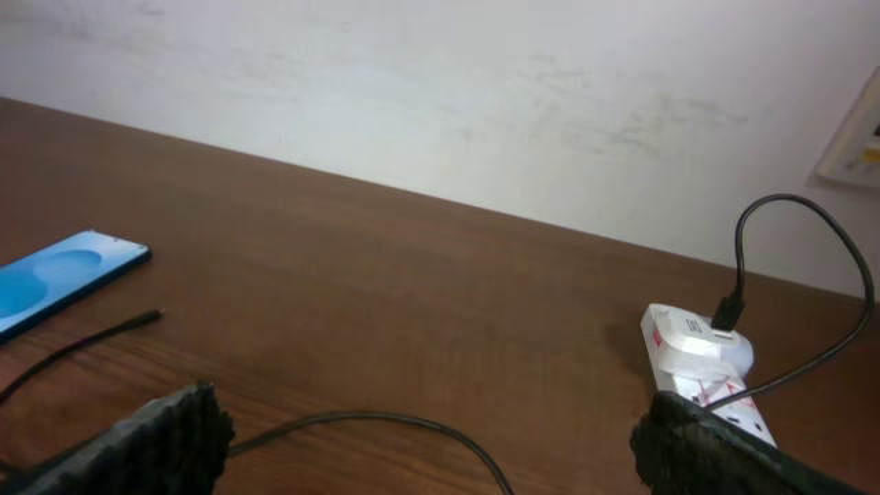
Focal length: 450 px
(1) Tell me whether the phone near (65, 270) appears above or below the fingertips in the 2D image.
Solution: above
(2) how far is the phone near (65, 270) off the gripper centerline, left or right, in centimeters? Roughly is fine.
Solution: 31 centimeters left
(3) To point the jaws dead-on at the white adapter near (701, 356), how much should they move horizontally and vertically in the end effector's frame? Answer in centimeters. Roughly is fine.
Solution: 20 centimeters right, 14 centimeters down
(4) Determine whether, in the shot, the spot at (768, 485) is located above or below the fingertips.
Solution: below
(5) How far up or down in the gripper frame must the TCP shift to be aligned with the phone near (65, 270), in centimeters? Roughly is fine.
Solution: 10 centimeters down
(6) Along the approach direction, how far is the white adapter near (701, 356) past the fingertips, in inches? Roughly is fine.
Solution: 8 inches
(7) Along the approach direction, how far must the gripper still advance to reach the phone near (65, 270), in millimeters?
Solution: 247 millimeters
